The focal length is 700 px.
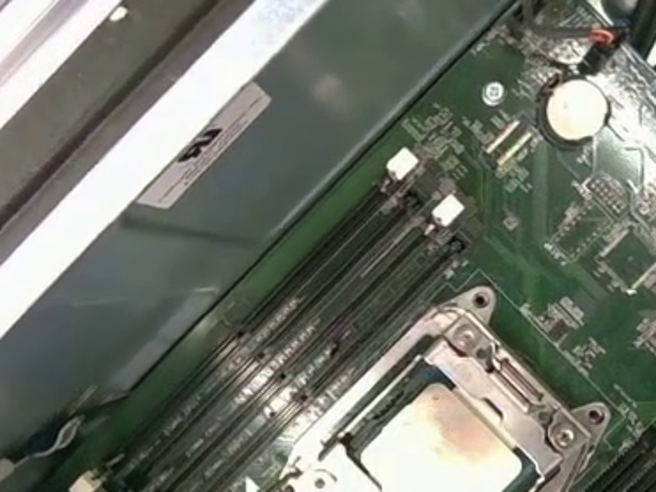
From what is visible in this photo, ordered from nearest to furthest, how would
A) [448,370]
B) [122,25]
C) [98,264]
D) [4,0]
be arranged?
1. [122,25]
2. [98,264]
3. [448,370]
4. [4,0]

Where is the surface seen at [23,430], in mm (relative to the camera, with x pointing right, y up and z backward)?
(-85, -52, -203)

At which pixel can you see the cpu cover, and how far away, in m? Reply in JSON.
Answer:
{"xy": [467, 322], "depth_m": 0.230}

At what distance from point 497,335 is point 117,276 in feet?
0.430

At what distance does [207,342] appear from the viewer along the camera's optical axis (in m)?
0.245

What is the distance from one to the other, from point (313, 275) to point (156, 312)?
58 millimetres

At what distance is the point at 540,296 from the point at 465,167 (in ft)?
0.166

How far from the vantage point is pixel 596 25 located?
231 millimetres

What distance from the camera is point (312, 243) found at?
0.241 m

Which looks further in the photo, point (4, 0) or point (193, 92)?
point (4, 0)

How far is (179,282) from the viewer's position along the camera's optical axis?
194 millimetres

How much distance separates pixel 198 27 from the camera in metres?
0.095

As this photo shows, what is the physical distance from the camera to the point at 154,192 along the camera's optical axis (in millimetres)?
131

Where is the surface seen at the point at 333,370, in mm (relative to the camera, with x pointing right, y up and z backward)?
(2, -43, -238)

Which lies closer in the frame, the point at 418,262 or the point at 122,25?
the point at 122,25

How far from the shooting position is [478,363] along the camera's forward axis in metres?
0.227

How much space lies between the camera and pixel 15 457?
0.214 meters

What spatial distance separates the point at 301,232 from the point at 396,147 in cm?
4.3
